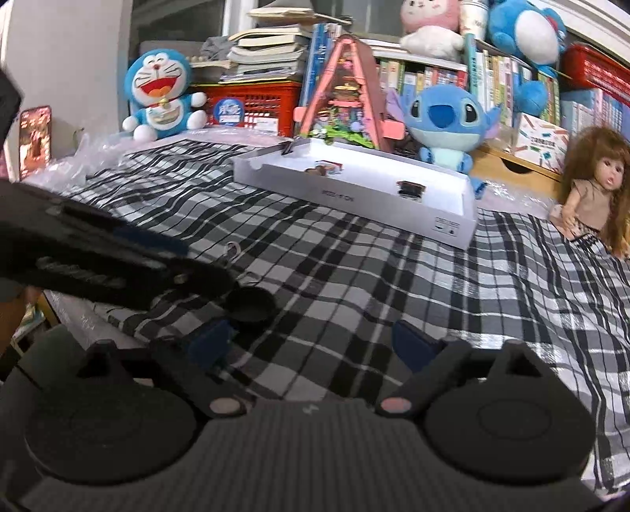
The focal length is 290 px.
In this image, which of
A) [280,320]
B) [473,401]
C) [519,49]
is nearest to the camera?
[473,401]

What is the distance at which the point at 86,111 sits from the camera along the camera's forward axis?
1.531 feet

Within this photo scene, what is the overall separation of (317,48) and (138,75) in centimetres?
42.0

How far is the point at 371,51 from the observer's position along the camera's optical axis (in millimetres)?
472

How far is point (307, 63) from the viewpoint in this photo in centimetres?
56.3

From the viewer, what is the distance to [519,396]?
4.9 cm

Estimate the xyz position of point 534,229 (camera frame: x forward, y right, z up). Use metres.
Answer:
(0.320, 0.309, 0.030)

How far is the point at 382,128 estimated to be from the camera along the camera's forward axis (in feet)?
1.62

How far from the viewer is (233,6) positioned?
0.71m

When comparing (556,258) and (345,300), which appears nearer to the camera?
(345,300)

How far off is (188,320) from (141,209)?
184 millimetres

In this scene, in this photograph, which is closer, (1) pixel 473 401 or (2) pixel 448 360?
(1) pixel 473 401

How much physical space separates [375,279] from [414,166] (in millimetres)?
320

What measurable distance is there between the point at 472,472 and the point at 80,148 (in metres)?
0.59

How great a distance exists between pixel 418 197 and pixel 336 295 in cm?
23.7

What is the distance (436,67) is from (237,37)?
0.46 m

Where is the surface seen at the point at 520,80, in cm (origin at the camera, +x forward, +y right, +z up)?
(42.8, 44.7, 36.2)

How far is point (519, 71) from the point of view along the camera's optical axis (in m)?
0.42

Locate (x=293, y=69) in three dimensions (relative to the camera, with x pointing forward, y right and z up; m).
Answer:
(0.552, -0.039, 0.393)

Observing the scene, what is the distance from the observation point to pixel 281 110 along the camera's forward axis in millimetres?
614

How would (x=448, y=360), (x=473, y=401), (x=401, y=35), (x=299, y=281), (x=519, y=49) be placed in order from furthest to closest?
(x=401, y=35)
(x=519, y=49)
(x=299, y=281)
(x=448, y=360)
(x=473, y=401)

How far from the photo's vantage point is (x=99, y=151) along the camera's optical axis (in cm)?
40.7

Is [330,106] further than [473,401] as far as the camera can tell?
Yes
